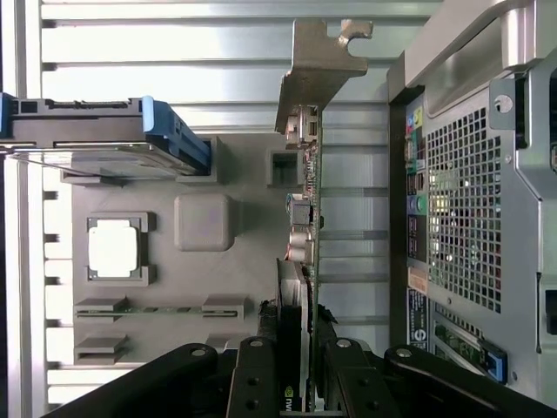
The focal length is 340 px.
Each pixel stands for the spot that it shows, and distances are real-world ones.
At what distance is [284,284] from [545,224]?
11.7 cm

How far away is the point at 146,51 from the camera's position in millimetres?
318

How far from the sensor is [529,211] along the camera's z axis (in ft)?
0.504

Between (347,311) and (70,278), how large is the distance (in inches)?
10.31

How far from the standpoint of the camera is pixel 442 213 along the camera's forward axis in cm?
24.0

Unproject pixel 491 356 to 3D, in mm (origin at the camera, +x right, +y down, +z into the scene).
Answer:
(112, 75, 178)

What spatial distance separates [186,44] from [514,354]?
1.109ft

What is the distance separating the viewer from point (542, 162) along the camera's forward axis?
163mm

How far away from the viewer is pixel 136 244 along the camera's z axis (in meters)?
0.297

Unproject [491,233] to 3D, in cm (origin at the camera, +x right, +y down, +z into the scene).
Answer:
(11.6, 1.1, 18.4)

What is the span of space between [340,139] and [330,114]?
25 millimetres

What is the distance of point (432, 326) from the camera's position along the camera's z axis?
0.295 metres

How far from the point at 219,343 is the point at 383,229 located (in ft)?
0.590

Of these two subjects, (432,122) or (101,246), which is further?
(101,246)

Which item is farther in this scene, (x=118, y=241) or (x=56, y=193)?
(x=56, y=193)

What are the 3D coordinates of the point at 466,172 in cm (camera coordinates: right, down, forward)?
(11.6, -2.5, 20.8)

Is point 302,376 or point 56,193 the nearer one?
point 302,376

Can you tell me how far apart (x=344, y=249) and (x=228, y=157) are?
0.136 m

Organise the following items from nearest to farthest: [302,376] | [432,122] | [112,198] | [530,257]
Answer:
[302,376] → [530,257] → [432,122] → [112,198]

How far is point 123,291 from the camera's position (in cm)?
31.0

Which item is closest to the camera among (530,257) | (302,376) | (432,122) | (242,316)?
(302,376)

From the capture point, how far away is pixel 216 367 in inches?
3.91

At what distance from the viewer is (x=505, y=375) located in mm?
169
